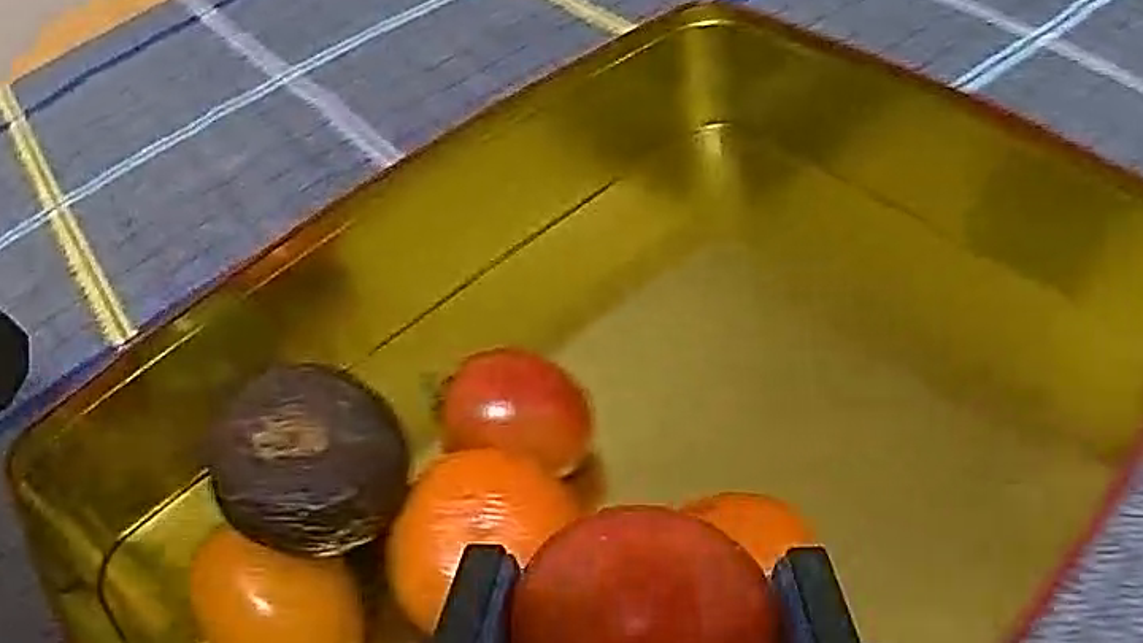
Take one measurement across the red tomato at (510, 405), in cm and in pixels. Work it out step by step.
Physical span ≈ 3.4 cm
Edge pixels: (443, 388), (592, 426)
Span in pixels = √((592 - 443)² + (426 - 388)²) = 154 px
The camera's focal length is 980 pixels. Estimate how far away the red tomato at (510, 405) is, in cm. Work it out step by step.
Distance = focal length · physical span / span in pixels = 980 · 3.4 / 154 = 21.6 cm
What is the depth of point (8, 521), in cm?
22.9
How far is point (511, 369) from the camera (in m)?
0.214
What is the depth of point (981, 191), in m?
0.249
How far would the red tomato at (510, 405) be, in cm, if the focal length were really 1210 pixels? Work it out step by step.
Distance = focal length · physical span / span in pixels = 1210 · 3.4 / 154 = 26.7 cm
